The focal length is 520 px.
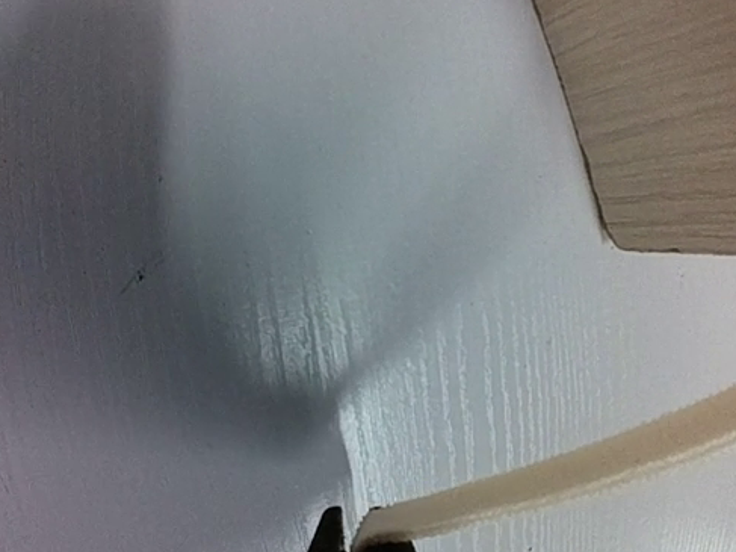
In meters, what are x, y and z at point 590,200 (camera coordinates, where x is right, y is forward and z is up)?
(0.059, 0.126, 0.020)

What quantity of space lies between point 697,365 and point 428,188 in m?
0.113

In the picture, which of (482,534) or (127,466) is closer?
(127,466)

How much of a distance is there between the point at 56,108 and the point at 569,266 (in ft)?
0.406

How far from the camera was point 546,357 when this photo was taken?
0.124 meters

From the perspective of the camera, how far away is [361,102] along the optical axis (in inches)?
4.16

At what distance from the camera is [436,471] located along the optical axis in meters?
0.116

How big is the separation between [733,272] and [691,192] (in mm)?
80

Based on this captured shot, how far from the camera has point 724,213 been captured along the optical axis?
0.299 ft

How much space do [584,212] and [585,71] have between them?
36mm

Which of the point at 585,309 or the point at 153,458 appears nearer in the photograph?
the point at 153,458

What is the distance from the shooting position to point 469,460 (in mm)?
119

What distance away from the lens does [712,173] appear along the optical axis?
91 millimetres

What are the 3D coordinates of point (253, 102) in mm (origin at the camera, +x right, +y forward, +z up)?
(-23, 98, 35)

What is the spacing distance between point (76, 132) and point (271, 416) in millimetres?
70

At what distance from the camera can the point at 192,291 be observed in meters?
0.097

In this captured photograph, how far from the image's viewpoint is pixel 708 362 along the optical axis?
14.8cm

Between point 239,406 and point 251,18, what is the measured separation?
8.1 centimetres

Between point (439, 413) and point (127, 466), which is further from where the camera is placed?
point (439, 413)

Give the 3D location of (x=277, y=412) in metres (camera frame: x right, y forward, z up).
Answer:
(-0.019, 0.104, -0.028)

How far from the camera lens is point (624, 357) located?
5.25 inches
